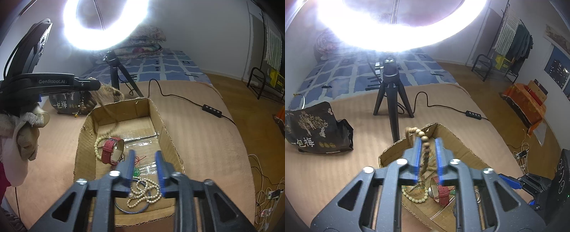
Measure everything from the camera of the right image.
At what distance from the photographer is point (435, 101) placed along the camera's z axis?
0.418 m

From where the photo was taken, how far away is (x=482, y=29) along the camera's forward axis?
4.463 feet

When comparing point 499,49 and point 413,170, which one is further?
point 499,49

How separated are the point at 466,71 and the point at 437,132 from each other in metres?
1.678

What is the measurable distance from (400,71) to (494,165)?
59.5 cm

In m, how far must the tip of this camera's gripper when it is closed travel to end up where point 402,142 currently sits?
0.100

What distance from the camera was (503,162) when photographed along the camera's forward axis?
0.287 metres

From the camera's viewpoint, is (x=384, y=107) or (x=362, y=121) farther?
(x=384, y=107)

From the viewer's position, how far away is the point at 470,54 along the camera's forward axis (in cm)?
175.1

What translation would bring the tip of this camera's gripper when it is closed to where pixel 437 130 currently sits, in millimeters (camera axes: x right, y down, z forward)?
(24, 12, 146)

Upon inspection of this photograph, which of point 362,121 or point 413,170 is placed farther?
point 362,121

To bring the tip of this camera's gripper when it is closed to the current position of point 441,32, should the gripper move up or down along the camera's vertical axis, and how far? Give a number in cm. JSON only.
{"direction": "up", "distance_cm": 15.3}

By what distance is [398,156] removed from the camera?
233mm

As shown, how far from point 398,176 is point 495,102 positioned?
1485 mm

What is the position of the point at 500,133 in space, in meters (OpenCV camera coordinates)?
(0.696, 0.196, 0.871)

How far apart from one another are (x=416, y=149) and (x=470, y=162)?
200mm

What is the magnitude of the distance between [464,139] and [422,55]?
76.9cm

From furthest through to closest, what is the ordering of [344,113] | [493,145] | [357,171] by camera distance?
[493,145]
[344,113]
[357,171]

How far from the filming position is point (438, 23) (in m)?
0.117

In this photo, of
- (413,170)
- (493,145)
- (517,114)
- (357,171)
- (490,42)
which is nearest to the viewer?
(413,170)

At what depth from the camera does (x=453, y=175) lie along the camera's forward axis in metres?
0.069

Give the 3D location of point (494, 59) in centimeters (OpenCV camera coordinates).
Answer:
(127.3, -102.5, 164.4)

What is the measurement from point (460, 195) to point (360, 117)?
13.04 inches

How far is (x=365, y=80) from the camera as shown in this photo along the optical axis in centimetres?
44.0

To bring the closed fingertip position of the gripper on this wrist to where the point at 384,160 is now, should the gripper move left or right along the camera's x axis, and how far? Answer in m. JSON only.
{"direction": "left", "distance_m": 0.086}

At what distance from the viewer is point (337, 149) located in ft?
0.602

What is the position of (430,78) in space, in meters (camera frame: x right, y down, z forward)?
(0.014, -0.180, 0.553)
